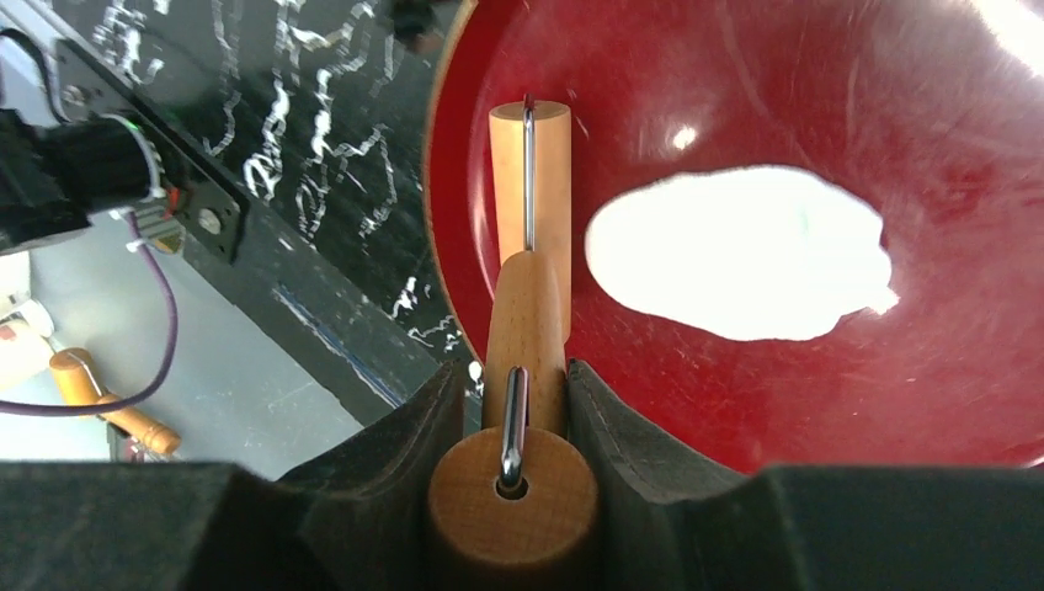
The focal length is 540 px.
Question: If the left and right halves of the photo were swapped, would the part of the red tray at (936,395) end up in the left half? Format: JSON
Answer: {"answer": "yes"}

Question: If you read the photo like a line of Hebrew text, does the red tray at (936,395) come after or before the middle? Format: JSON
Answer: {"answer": "before"}

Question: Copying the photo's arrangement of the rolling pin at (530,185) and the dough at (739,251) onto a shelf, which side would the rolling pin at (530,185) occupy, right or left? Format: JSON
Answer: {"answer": "left"}

